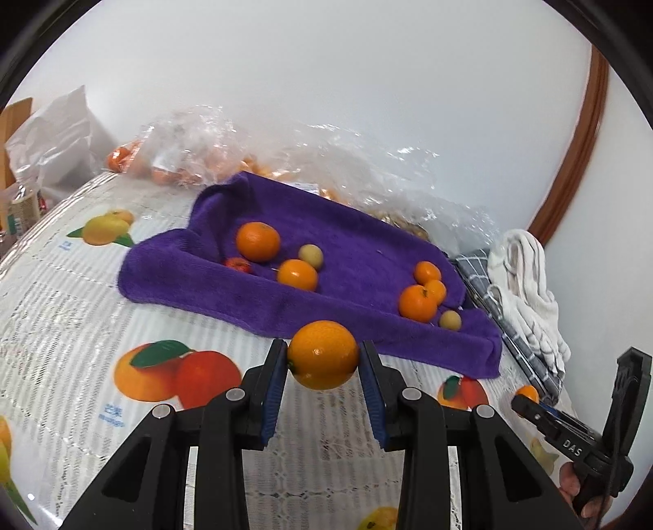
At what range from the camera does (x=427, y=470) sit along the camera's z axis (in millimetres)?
45

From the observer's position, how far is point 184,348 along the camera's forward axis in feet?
0.46

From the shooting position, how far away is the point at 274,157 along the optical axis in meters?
0.32

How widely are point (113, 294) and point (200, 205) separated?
11.9 centimetres

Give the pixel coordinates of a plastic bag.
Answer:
(196, 151)

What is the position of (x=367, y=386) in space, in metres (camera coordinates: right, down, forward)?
(0.018, 0.041, 0.094)

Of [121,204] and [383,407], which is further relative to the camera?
[121,204]

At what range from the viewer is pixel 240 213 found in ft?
0.90

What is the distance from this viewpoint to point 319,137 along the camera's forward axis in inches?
13.96

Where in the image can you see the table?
[61,310]

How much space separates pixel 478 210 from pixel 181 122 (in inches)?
20.96

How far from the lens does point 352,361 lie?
0.362 ft

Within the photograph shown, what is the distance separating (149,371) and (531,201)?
32.08 inches

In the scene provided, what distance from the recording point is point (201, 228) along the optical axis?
0.18m

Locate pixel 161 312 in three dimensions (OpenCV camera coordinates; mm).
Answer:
(-114, 21, 149)

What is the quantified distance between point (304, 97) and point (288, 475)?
47.9cm

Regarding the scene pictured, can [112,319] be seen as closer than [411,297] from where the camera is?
Yes

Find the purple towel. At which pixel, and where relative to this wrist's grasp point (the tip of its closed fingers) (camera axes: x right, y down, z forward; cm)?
[359, 248], offset (5.0, -8.1, 20.1)

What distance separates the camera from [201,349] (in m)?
0.15

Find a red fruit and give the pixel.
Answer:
(239,265)

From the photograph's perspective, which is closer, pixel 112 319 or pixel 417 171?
pixel 112 319
